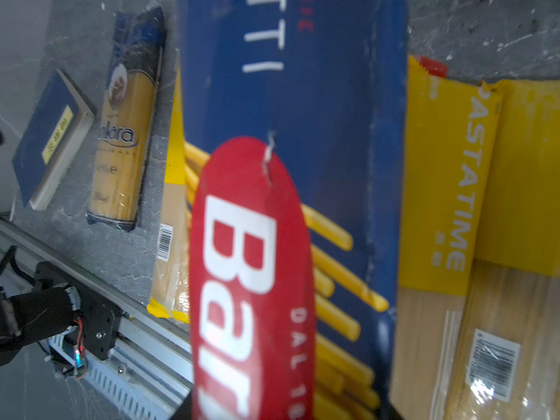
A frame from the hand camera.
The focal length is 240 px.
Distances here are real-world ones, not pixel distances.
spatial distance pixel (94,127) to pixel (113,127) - 10.4cm
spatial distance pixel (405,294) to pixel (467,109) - 13.1cm
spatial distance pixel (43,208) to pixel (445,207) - 58.0cm
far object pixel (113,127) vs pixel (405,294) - pixel (113,127)
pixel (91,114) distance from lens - 37.7cm
